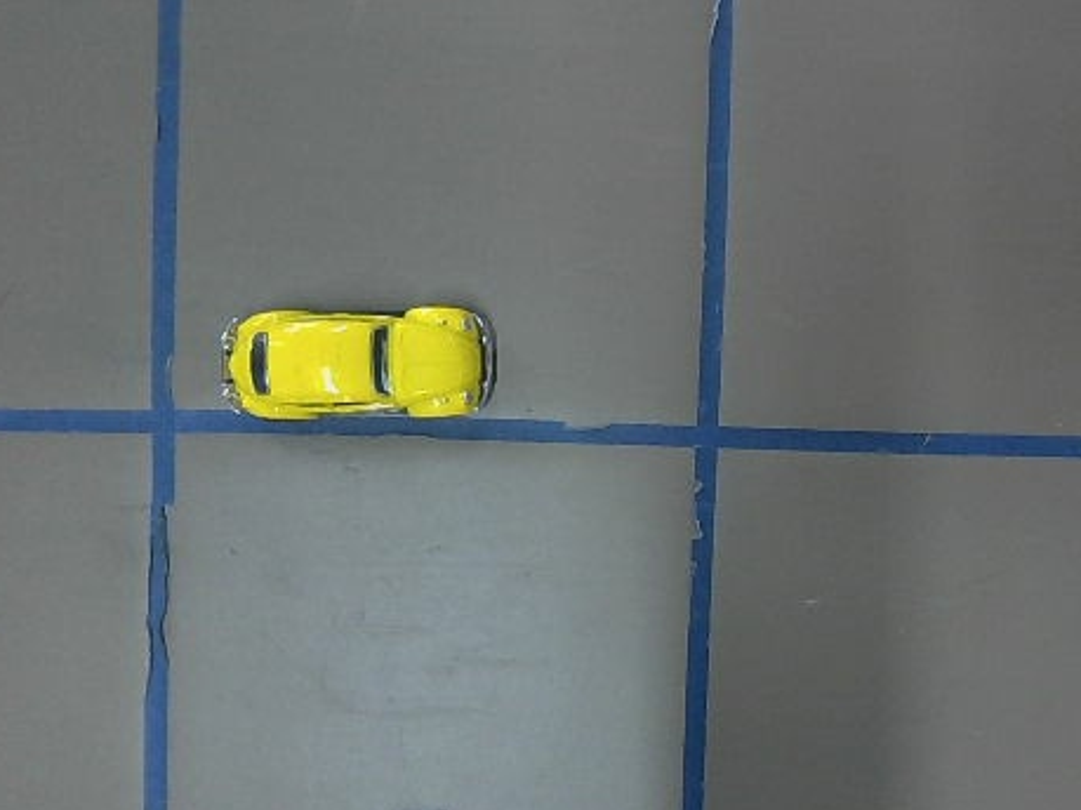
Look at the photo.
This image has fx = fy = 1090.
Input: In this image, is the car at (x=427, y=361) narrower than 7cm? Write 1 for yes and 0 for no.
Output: 1
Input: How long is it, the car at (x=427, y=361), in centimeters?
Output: 11.4cm
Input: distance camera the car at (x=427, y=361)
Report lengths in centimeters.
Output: 45.9cm
